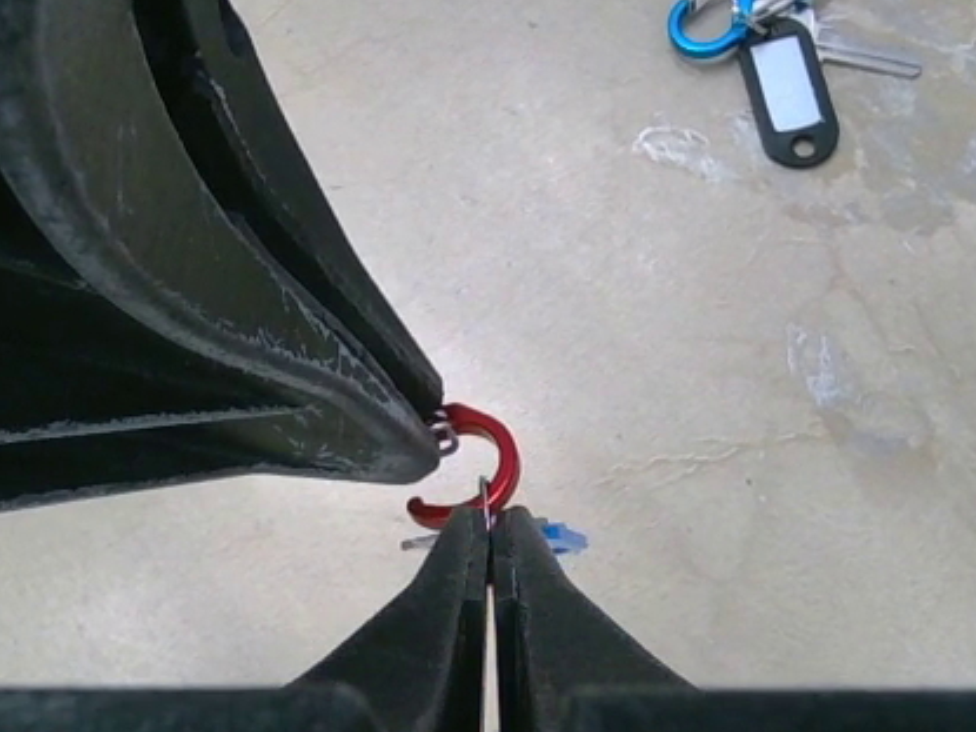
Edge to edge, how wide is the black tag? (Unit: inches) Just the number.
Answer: 0.9
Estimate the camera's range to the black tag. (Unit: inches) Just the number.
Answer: 10.8
